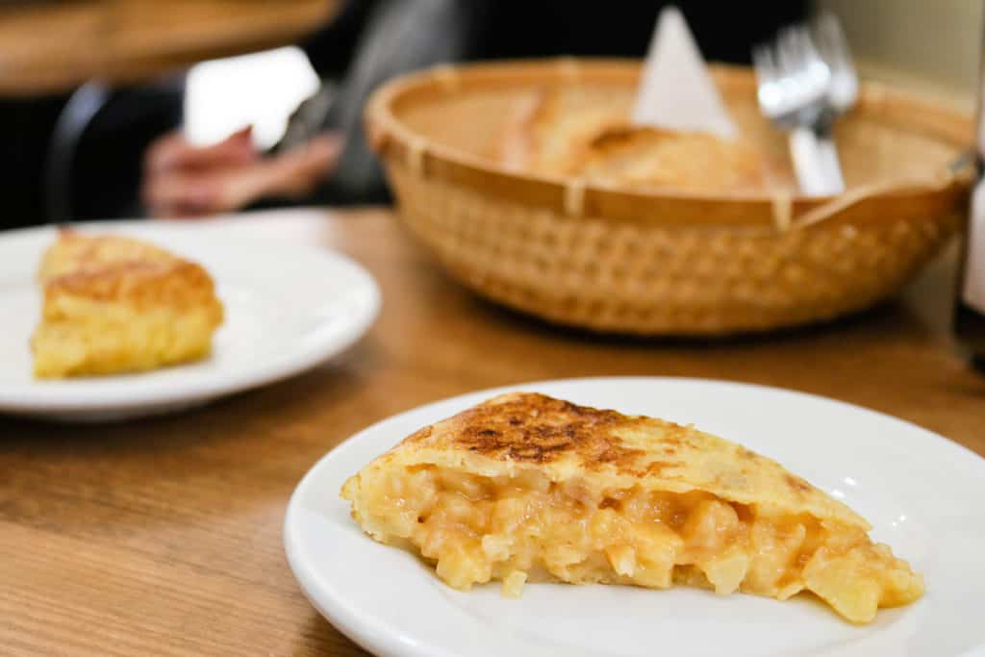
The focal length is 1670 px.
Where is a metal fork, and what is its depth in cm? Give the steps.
Location: (808, 96)
Edges: (802, 26), (818, 195)
Span in pixels = √((818 - 802)² + (195 - 26)²) = 170 px
Actual span ≈ 7.9 cm
Distance from the camera = focal length × actual span / span in pixels = 1670 × 7.9 / 170 = 77.6 cm
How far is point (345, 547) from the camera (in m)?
0.433
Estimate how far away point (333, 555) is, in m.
0.428
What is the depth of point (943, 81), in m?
1.087
